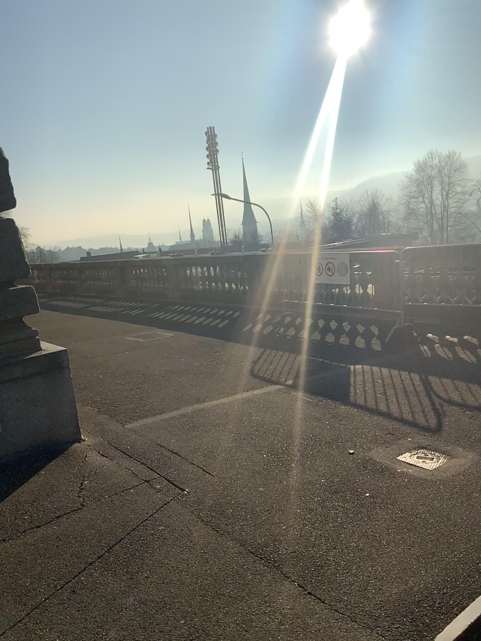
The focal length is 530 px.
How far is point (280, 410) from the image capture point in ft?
14.5

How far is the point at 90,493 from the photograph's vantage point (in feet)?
10.4

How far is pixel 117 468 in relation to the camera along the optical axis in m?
3.48

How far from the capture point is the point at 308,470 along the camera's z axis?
327cm

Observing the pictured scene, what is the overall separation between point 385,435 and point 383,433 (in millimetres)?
53

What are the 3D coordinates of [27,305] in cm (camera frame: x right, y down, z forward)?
(-155, -6, 389)

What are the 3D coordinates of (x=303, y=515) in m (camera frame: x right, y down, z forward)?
(0.33, 1.06, 2.77)

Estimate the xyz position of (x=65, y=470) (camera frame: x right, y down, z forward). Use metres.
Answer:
(-1.14, 1.03, 3.47)

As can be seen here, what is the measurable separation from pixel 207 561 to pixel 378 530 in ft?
2.74

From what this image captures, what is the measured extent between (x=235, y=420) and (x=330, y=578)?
2.02 m

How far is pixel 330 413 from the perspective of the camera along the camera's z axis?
434 cm

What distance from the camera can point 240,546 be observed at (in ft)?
8.34

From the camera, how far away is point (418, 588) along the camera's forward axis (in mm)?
2150

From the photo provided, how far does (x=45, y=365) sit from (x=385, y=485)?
2504 mm

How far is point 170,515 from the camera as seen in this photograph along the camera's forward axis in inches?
113

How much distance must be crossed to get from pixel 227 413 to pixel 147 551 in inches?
75.8

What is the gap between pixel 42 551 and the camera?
2.61 m
